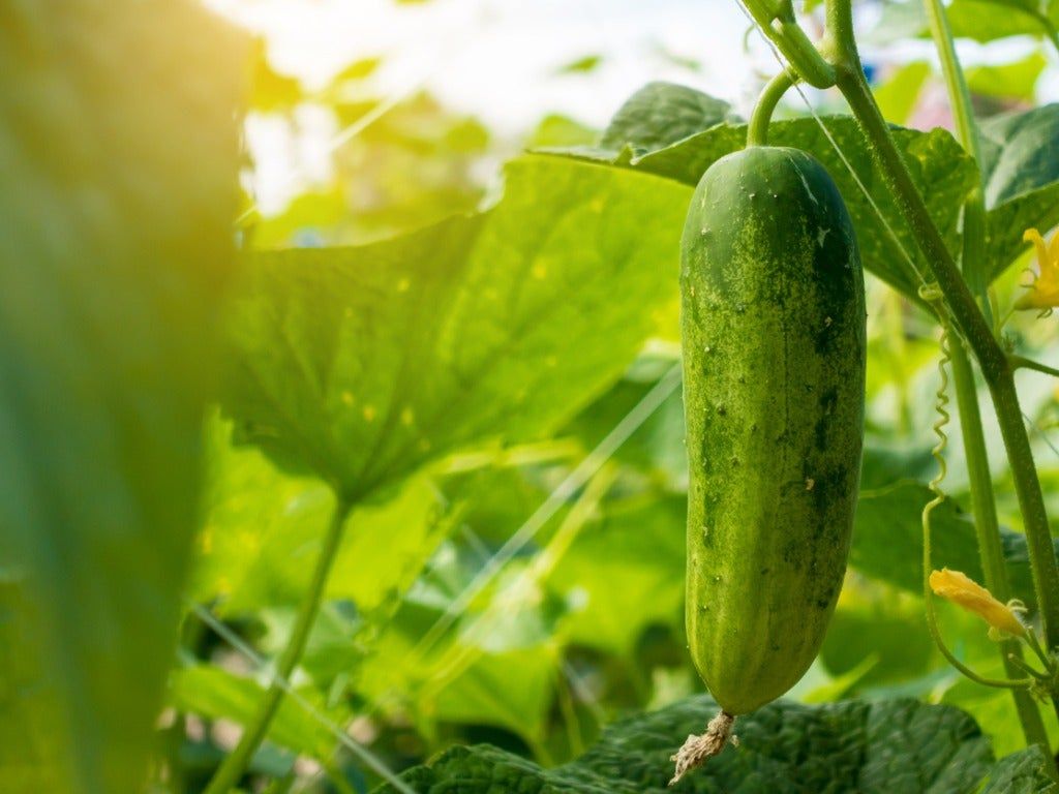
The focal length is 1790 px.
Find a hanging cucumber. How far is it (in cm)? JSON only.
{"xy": [767, 422], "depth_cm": 42.0}
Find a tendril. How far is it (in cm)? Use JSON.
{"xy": [938, 498], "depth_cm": 48.5}
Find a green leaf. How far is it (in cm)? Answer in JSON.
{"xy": [454, 325], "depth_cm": 62.1}
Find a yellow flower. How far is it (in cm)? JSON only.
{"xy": [976, 601], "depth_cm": 46.0}
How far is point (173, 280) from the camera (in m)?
0.28
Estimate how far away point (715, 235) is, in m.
0.44
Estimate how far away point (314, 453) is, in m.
0.62
